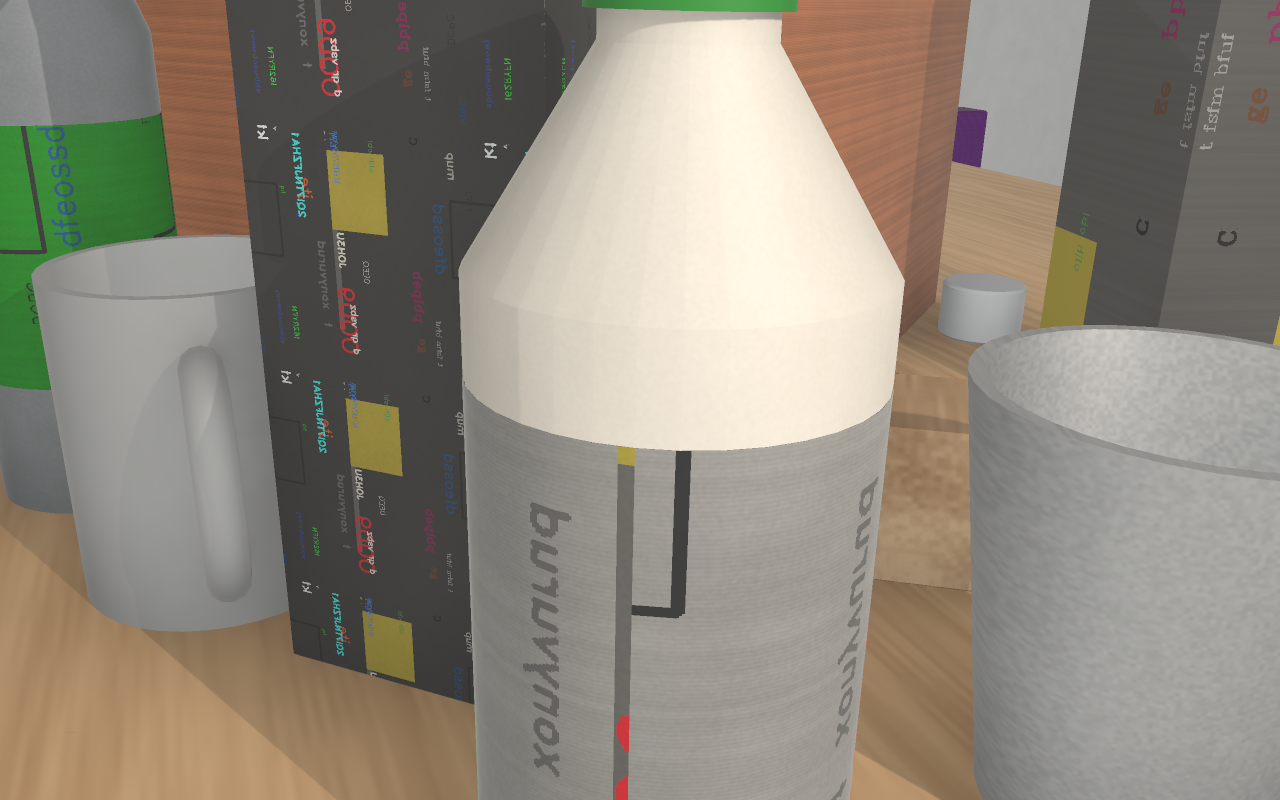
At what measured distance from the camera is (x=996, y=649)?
0.204 metres

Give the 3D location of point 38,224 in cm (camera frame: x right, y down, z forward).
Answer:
(-16.6, -4.8, 30.4)

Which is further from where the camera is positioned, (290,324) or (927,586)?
(927,586)

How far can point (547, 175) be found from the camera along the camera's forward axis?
0.148m

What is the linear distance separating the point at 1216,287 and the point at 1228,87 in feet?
0.214

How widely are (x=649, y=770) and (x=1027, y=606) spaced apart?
0.248ft

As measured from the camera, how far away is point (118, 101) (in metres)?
0.307

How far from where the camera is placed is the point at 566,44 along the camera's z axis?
0.653 feet

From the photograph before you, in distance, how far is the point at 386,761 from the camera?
23.1 centimetres

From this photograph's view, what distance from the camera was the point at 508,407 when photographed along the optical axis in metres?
0.150

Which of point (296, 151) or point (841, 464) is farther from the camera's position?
point (296, 151)

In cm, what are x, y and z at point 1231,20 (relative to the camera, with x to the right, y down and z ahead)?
(18.1, -11.6, 33.6)

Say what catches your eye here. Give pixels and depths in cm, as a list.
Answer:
- mug (144, 435): 25.6 cm

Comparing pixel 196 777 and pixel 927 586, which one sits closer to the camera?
pixel 196 777

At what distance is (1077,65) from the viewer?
3.914 metres

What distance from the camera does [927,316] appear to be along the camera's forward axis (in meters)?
0.558

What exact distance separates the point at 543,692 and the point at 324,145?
0.386 ft

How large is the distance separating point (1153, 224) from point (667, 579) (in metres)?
0.291
